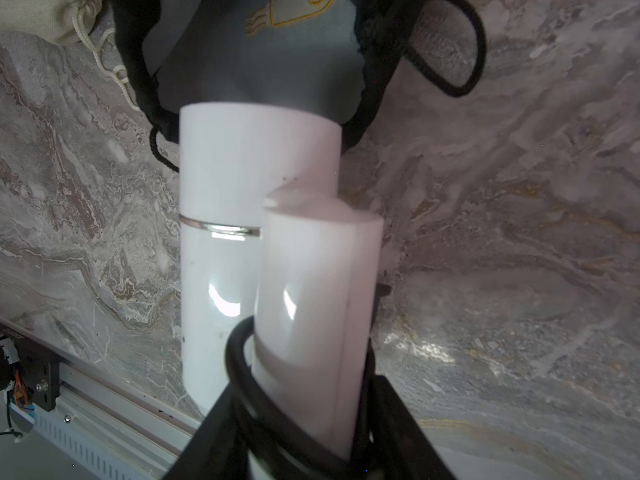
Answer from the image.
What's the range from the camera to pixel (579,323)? approximately 15.5 centimeters
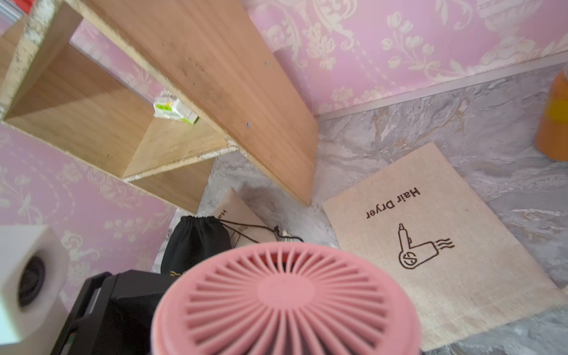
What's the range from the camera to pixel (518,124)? approximately 33.9 centimeters
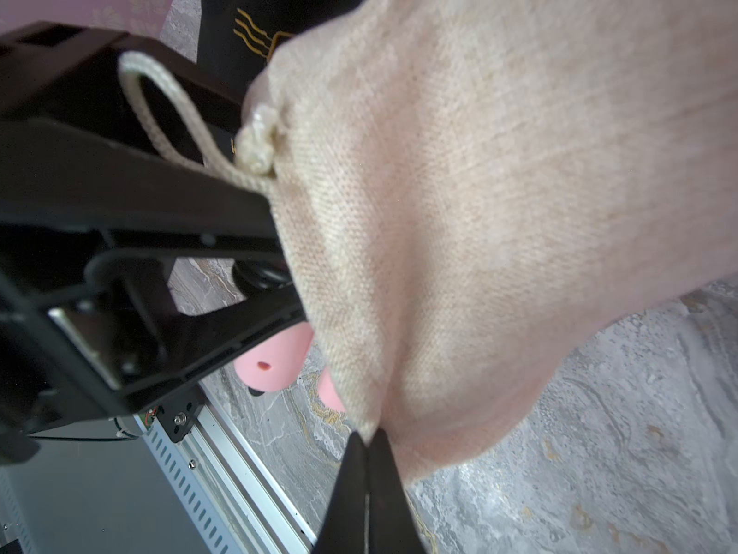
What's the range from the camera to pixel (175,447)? approximately 38.2 centimeters
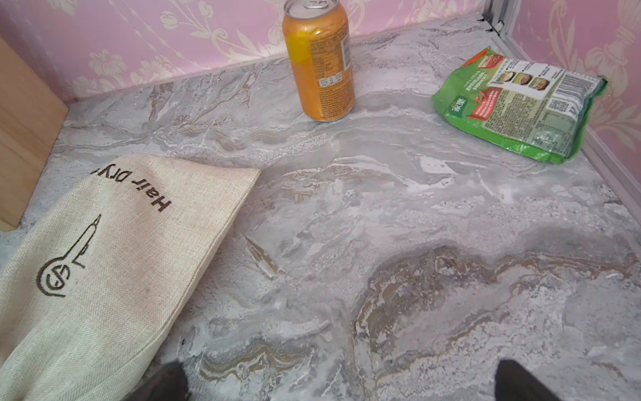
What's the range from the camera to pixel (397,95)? approximately 38.4 centimeters
